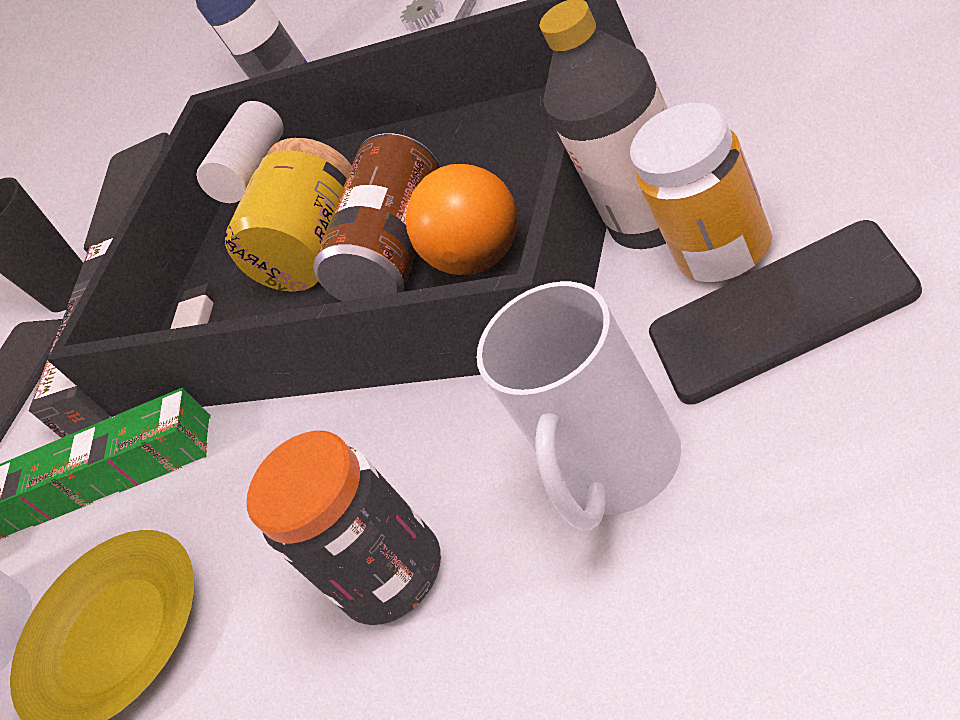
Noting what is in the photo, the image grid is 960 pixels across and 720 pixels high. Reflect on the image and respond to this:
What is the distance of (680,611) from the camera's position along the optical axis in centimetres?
57.0

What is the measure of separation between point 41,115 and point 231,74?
30.3 cm

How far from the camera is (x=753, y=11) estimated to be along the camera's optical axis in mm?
854

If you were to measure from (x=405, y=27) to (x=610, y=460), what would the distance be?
0.622 m

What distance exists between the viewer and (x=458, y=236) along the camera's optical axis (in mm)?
749

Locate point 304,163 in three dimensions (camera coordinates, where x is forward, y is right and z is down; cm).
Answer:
(85.1, -13.2, -14.7)

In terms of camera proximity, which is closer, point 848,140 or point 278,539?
point 278,539

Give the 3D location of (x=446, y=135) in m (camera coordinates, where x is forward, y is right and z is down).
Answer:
(0.927, -0.027, -0.184)

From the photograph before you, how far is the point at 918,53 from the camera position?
746 millimetres

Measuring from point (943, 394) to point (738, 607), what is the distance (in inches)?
6.04

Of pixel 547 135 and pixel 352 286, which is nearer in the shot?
pixel 352 286

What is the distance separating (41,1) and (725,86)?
116.1cm

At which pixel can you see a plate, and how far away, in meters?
(103, 629), 0.741 meters

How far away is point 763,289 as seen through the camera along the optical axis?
66.7 centimetres

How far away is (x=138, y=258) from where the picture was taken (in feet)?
3.023

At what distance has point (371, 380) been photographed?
77.2 centimetres

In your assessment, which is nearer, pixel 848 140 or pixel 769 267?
pixel 769 267

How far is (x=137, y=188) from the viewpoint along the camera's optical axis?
1098 mm

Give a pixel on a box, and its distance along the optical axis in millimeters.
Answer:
(102, 460), 802 millimeters
